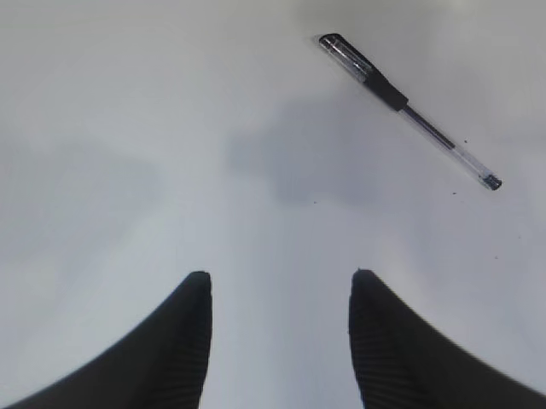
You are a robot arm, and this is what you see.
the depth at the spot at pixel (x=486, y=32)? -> 28.7 centimetres.
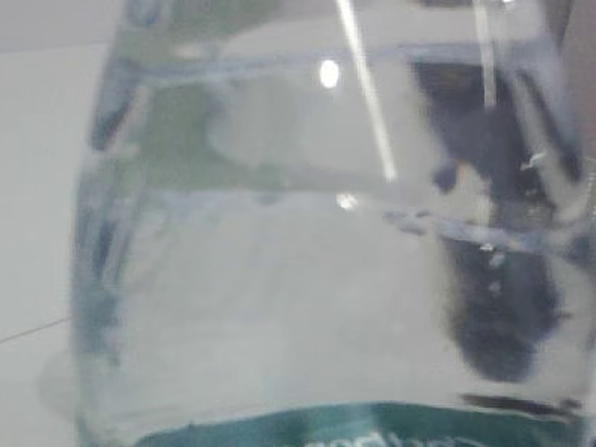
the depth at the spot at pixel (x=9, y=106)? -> 82.5 centimetres.
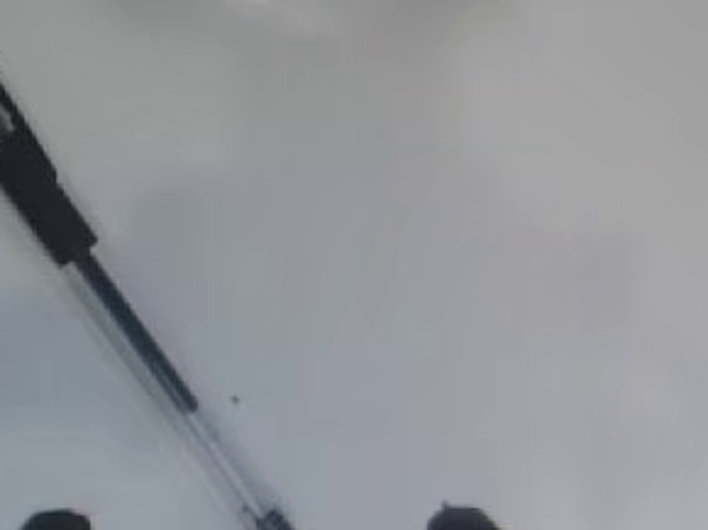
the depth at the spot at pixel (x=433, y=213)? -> 31.0 centimetres.
